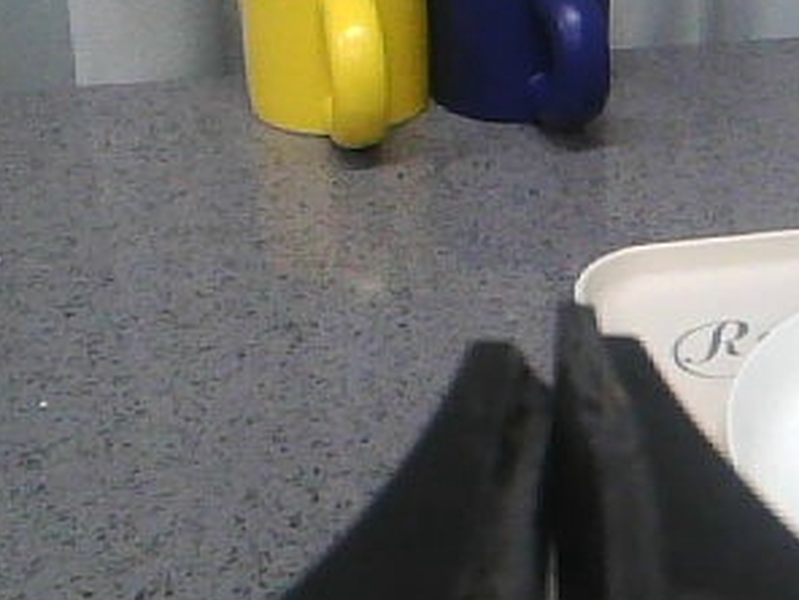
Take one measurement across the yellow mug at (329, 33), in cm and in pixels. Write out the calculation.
Actual size ≈ 8.4 cm
Edges: (244, 36), (425, 30)
Size in the image = sqrt((425 - 244)^2 + (36 - 30)^2) = 181 px
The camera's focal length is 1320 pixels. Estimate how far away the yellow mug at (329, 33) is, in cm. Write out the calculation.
Distance from the camera = focal length * actual size / size in the image = 1320 * 8.4 / 181 = 61.3 cm
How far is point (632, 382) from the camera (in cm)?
10.7
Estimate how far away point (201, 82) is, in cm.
67.8
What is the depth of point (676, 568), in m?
0.078
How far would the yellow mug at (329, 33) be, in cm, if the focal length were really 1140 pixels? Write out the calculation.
Distance from the camera = focal length * actual size / size in the image = 1140 * 8.4 / 181 = 52.9 cm
